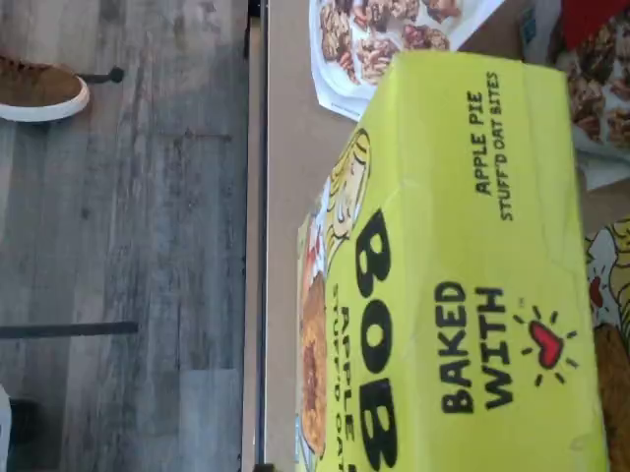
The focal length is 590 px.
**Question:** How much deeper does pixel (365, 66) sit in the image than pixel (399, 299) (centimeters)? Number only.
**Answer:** 13.5

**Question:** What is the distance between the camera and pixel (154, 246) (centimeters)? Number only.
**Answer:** 102.0

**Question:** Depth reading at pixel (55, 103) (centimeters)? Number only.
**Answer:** 100.8

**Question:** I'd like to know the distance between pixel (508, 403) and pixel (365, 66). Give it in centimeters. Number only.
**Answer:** 18.7

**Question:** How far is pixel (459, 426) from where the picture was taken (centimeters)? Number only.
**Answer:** 12.7

